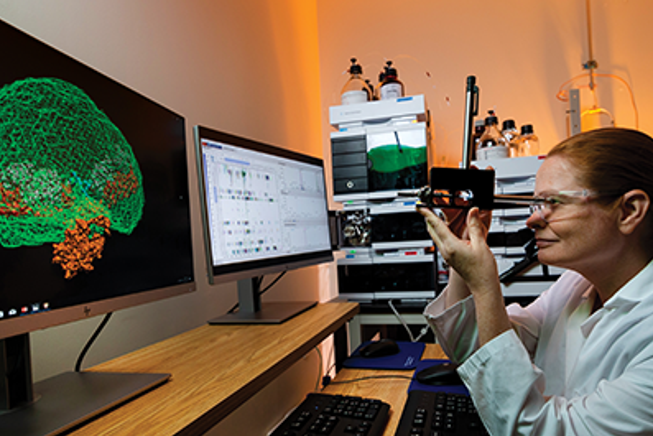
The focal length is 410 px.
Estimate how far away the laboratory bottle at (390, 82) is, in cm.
175.2
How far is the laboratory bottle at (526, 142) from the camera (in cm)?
206.4
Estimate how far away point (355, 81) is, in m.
1.784
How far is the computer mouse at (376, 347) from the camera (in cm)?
122.5
